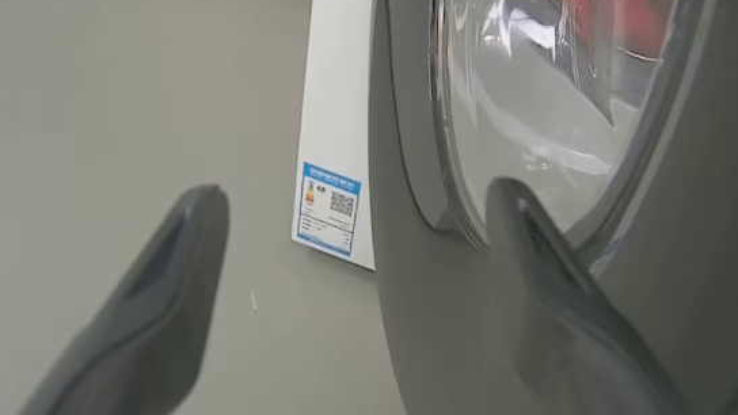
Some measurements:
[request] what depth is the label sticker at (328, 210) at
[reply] 69.2 centimeters
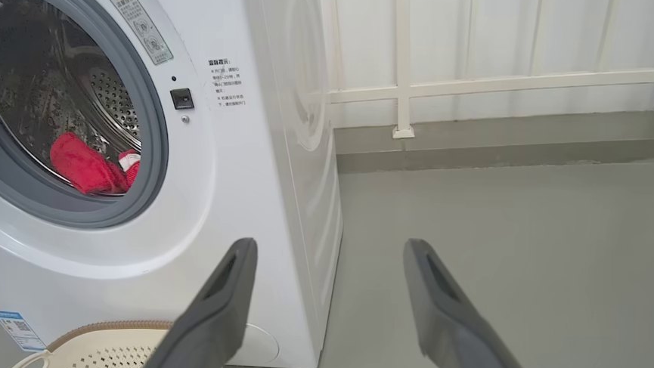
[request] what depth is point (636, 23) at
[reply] 111.0 centimeters
